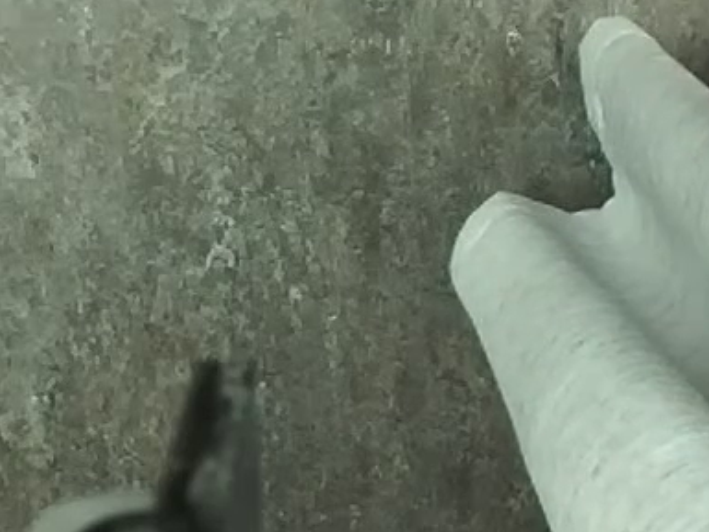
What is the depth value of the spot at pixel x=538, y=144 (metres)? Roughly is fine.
About 1.73 metres from the camera.
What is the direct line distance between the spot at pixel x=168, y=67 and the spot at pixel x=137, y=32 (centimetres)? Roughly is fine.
I get 6 centimetres.
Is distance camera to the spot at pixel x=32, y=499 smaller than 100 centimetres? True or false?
false
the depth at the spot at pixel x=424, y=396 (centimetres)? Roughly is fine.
I'd estimate 182 centimetres.
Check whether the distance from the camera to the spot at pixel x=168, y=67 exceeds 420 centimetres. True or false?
false
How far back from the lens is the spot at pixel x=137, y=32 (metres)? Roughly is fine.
Estimated at 1.72 metres.
